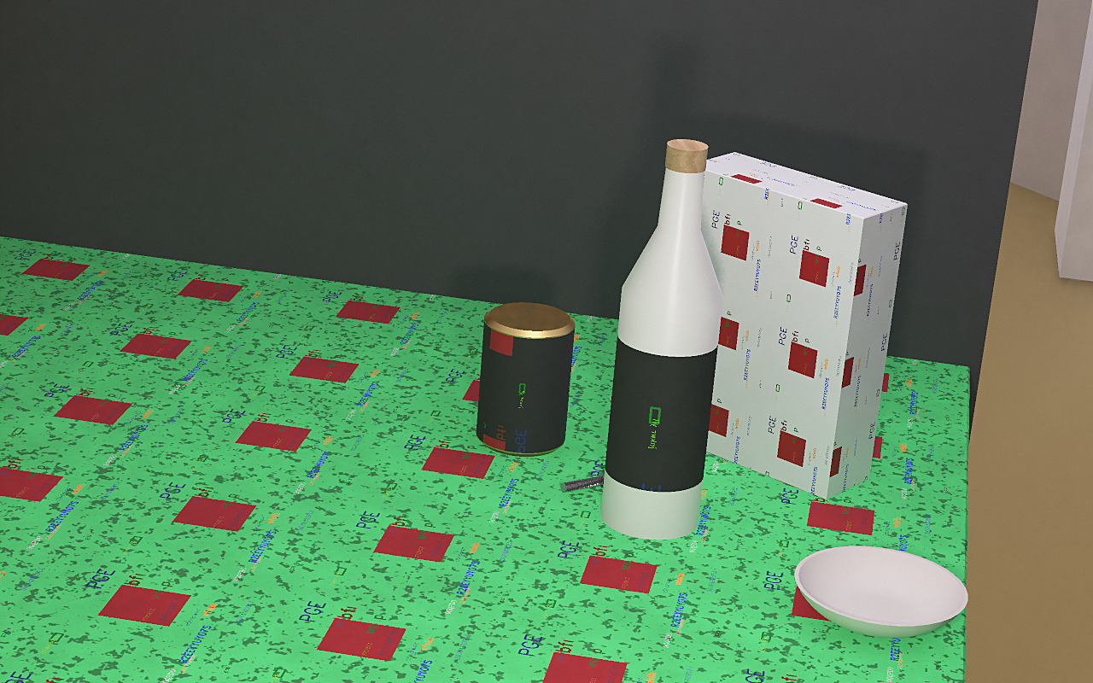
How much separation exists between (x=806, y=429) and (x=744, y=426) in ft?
0.203

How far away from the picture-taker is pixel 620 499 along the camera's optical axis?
1.728 meters

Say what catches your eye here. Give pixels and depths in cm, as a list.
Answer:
- box (799,320): 179.8 cm
- bolt (583,483): 179.5 cm

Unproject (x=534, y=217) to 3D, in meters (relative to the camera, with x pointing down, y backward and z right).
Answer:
(-0.118, -2.153, -0.011)

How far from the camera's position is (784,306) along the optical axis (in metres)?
1.804

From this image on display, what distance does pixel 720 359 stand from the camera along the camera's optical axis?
6.100ft

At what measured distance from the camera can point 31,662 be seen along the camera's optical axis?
148.6 cm

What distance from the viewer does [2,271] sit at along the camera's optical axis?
7.106ft

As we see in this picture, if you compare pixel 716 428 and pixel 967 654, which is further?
pixel 967 654

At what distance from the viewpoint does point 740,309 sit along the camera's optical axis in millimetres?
1834

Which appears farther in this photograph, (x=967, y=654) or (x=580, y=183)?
(x=967, y=654)

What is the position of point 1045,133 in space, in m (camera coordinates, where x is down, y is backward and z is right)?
(-0.447, -4.883, 1.072)

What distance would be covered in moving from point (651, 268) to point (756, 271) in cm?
17.1

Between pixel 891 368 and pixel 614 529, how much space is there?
47.0cm

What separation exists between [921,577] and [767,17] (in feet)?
1.990

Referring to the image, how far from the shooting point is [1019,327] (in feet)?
13.476

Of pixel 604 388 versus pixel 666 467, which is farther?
pixel 604 388

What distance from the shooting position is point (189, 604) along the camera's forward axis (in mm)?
1577
